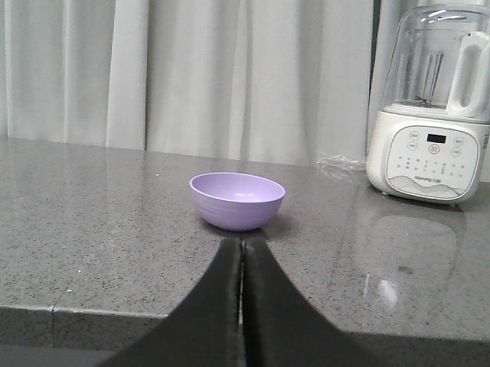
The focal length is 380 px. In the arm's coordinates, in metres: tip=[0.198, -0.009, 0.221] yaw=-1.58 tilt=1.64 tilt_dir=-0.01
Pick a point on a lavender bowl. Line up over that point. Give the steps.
Lavender bowl: at (227, 202)
Going straight down, the gripper lands: below the picture
Gap right in the picture ≈ 0.000 m
Gap up in the picture ≈ 0.330 m
Picture right, in the arm's axes = (cos(yaw), sin(yaw)) = (cos(-1.58), sin(-1.58)) = (-0.009, -1.000)
Picture up, in the arm's axes = (-sin(yaw), cos(yaw)) = (1.000, -0.009)
Move = gap right · picture right + gap up · picture up = 0.000 · (-0.009, -1.000) + 0.330 · (1.000, -0.009) = (0.330, -0.003) m
New position = tip + move = (0.198, -0.009) + (0.330, -0.003) = (0.528, -0.012) m
Length of the move = √(0.330² + (-0.003)²) = 0.330 m
Lined up to begin with (within 0.02 m)? 0.330 ≥ 0.02, so no
